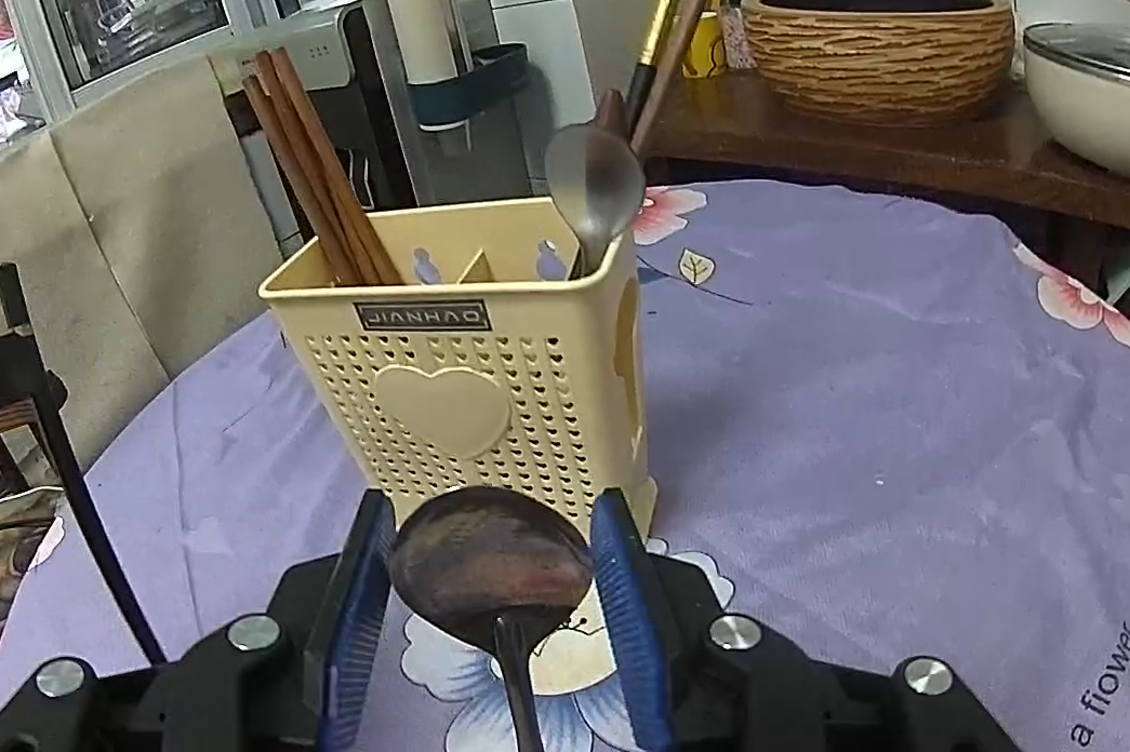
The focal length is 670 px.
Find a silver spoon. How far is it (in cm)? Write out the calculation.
Pixel: (592, 184)
Endpoints: (575, 124), (614, 236)
Size in the image = sqrt((614 - 575)**2 + (236 - 124)**2) = 119 px
True size ~ 4.0 cm
Depth = focal length * true size / size in the image = 670 * 4.0 / 119 = 22.5 cm
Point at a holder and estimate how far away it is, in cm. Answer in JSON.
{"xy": [465, 384], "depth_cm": 24.8}
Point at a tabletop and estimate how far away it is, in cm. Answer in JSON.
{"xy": [871, 416], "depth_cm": 31.6}
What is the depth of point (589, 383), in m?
0.229
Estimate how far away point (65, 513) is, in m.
0.419
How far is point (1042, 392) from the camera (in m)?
0.279
